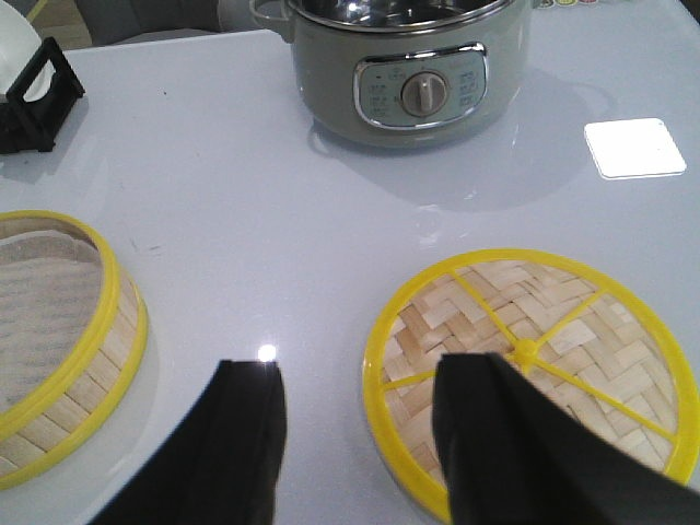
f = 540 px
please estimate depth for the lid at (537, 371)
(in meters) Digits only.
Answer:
0.353
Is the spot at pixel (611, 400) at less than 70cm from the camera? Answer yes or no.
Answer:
Yes.
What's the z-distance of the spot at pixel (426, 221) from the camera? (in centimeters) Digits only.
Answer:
50.0
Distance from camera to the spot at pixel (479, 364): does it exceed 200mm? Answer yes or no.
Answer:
No.
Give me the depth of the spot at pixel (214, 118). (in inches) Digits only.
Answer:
25.2
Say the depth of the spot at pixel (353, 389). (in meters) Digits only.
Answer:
0.402
